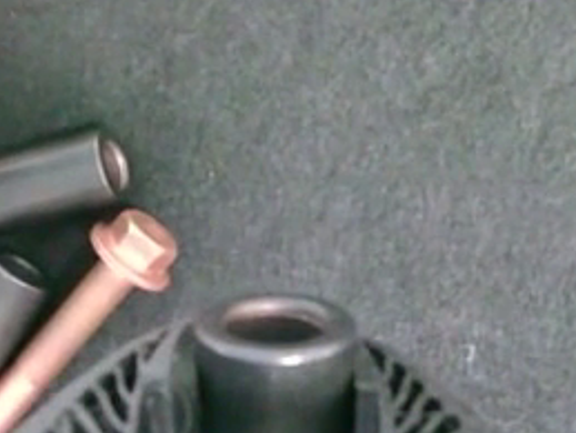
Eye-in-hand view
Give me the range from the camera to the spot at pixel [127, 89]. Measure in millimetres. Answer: 245 millimetres
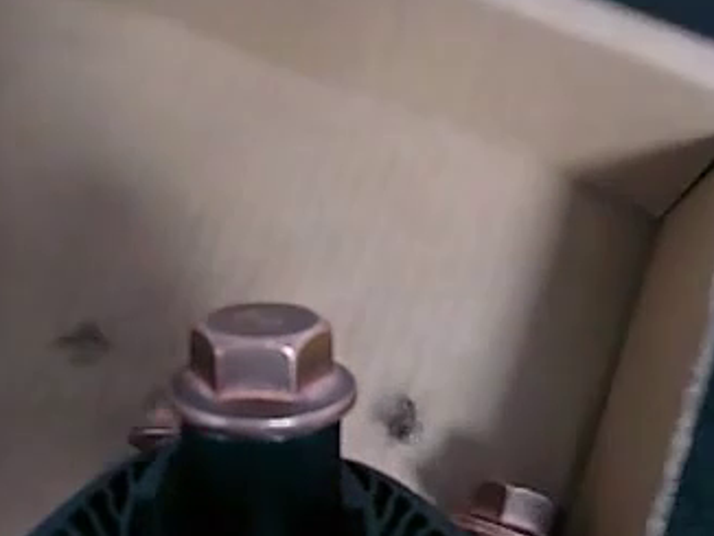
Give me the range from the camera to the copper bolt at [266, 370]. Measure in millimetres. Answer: 109 millimetres
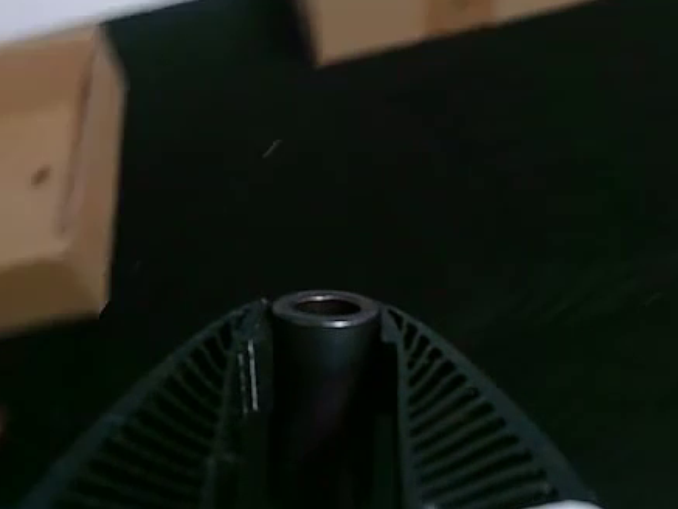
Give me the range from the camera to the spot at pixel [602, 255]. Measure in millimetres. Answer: 288 millimetres
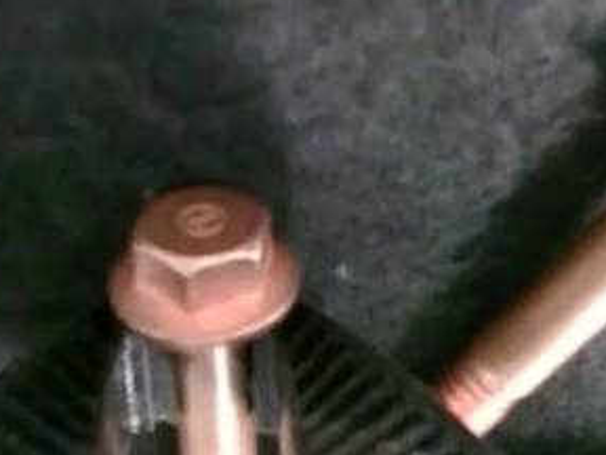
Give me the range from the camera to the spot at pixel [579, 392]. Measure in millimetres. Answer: 130 millimetres
